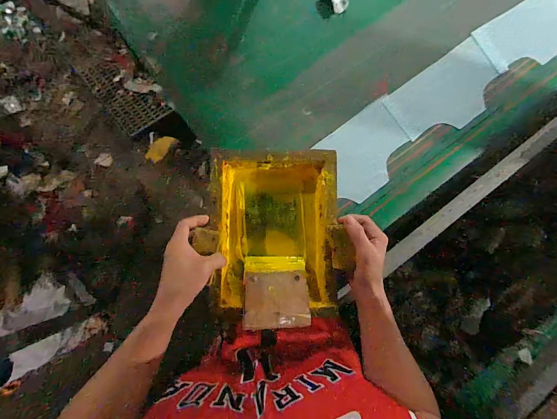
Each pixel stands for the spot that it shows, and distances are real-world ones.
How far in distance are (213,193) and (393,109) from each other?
430 mm

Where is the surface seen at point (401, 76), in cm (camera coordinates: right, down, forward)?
(26.7, -28.7, 63.3)

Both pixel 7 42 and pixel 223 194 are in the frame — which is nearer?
pixel 223 194

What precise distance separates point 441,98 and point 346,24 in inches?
10.38

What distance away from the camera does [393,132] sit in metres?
0.627

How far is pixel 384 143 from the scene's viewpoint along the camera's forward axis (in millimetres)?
627

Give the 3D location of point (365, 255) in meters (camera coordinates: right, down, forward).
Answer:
(0.135, 0.071, 0.454)

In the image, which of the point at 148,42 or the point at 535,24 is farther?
the point at 535,24

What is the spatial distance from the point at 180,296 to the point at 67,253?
1.047 meters

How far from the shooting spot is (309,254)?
1.681ft

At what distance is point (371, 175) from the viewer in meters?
0.624

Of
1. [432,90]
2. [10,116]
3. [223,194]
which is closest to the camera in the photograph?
[223,194]

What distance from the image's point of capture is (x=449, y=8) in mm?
678

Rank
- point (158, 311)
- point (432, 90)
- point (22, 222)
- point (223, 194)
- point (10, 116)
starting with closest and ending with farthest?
point (158, 311) → point (223, 194) → point (432, 90) → point (22, 222) → point (10, 116)

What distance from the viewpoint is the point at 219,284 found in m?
0.469

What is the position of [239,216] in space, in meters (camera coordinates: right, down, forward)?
(-0.068, 0.012, 0.507)

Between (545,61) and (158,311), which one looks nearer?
(158,311)

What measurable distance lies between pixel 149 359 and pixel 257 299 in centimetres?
16.8

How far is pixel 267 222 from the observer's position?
1.684ft

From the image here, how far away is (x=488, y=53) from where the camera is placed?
0.674 metres

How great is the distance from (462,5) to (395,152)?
401 mm

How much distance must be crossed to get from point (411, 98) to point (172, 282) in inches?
23.50

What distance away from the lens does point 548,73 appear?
0.673 meters
